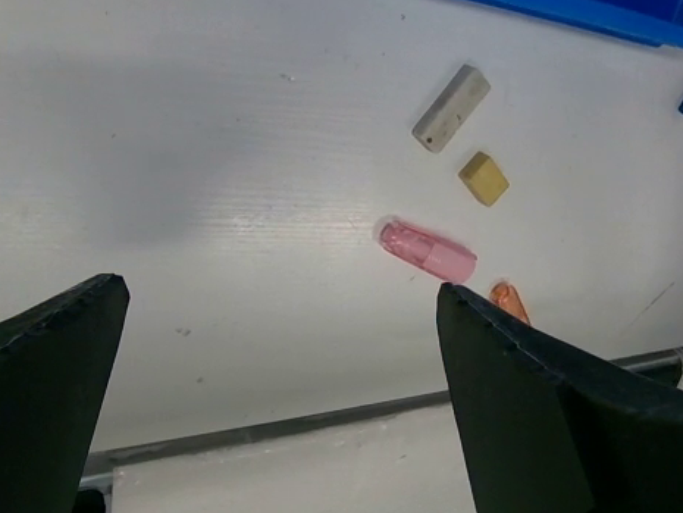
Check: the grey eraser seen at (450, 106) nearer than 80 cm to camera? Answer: yep
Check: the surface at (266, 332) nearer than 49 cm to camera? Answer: yep
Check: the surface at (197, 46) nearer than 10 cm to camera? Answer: nope
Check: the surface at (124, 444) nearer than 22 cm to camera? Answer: nope
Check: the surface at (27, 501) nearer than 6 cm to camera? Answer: nope
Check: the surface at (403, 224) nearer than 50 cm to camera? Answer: yep
